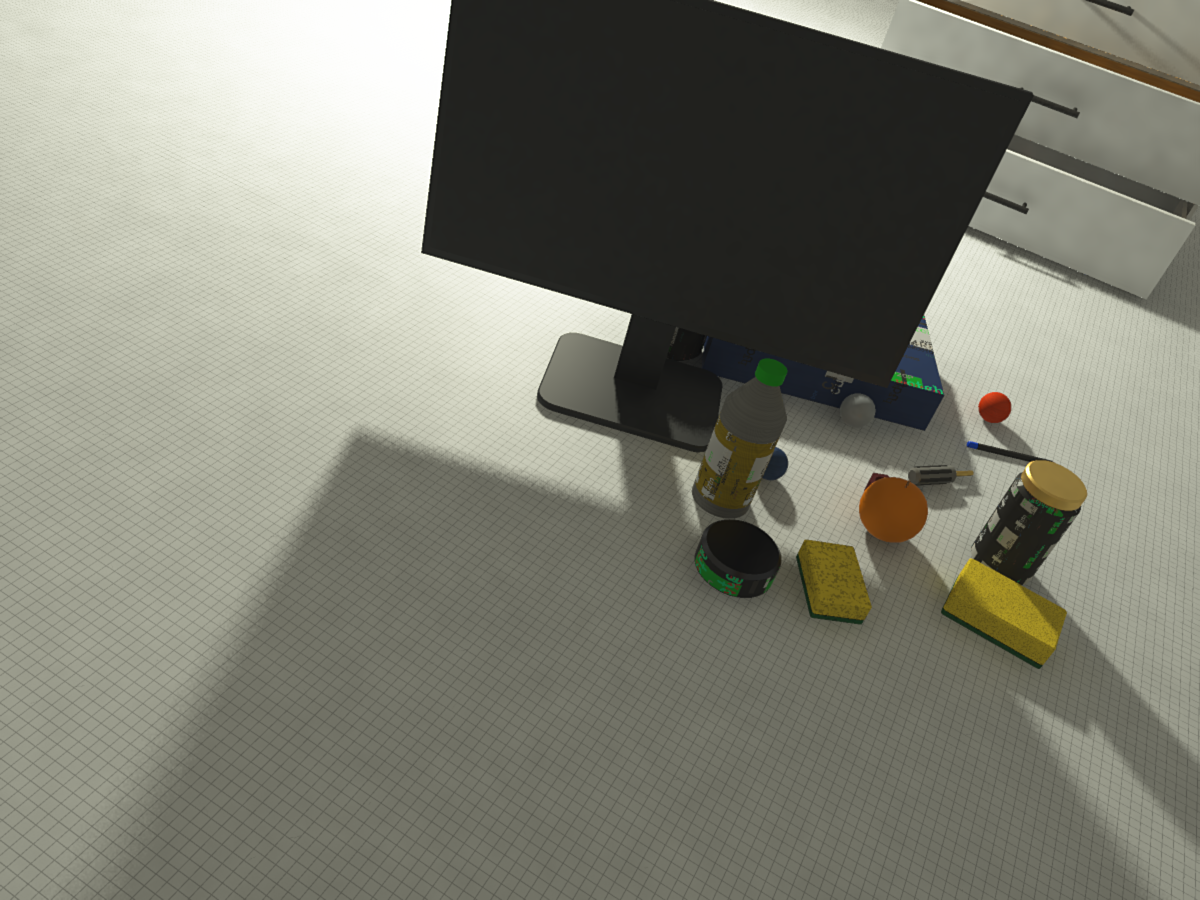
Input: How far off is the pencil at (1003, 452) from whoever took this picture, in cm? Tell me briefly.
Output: Approximately 130.2 centimetres.
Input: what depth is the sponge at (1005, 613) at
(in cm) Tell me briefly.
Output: I'd estimate 101.9 centimetres.
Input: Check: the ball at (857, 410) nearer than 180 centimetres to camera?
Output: yes
